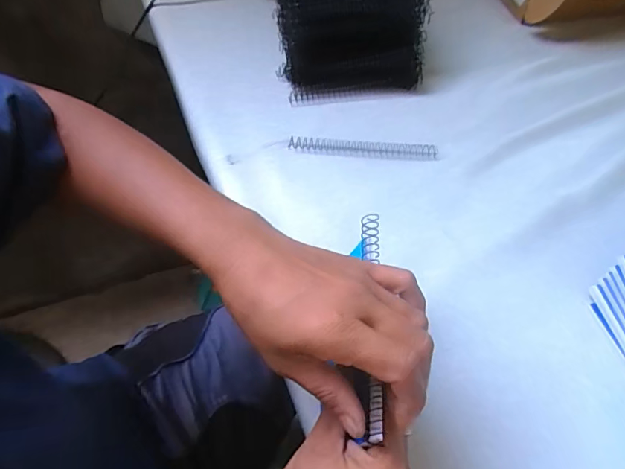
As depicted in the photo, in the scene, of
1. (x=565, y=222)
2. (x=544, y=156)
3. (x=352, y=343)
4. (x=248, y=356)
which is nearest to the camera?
(x=352, y=343)

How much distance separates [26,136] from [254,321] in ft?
0.57

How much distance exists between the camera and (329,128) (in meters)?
0.46

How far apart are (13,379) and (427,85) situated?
47.1 cm

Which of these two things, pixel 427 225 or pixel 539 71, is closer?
pixel 427 225

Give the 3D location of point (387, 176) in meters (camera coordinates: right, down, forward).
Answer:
(0.075, -0.059, 0.426)

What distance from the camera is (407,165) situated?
0.44m

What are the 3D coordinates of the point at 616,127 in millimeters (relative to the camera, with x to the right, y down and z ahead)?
(353, -124, 474)

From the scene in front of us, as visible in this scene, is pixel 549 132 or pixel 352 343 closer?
pixel 352 343

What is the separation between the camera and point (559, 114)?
483 millimetres

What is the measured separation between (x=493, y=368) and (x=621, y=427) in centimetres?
9.4

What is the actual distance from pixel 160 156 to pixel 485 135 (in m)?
0.34

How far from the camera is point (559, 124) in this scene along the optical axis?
47.5cm

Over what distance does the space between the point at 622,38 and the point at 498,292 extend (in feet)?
1.50

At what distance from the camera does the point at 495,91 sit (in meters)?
0.51

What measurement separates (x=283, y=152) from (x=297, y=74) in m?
0.11

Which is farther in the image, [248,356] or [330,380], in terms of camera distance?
[248,356]

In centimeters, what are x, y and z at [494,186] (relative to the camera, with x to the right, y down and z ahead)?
(18.5, -4.9, 42.4)

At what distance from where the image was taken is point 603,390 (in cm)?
31.1

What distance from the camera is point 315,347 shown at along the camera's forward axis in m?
0.21

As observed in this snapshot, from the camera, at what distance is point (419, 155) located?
0.44 meters

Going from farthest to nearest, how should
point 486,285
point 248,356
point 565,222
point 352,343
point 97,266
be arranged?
1. point 97,266
2. point 248,356
3. point 565,222
4. point 486,285
5. point 352,343

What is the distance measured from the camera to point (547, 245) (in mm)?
387
